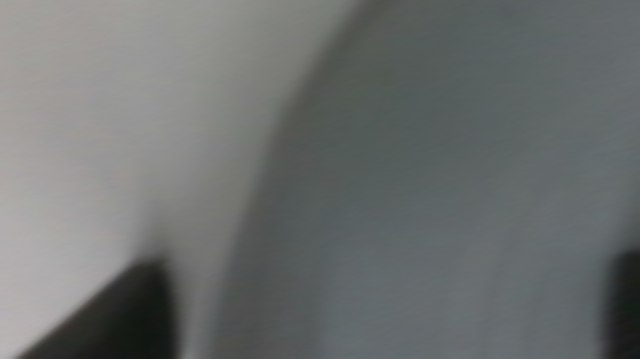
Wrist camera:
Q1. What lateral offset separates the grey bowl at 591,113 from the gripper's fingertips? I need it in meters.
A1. 0.029 m to the right

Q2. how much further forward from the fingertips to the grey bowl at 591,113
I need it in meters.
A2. ~0.010 m

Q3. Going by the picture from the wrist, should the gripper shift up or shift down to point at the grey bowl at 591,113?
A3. up

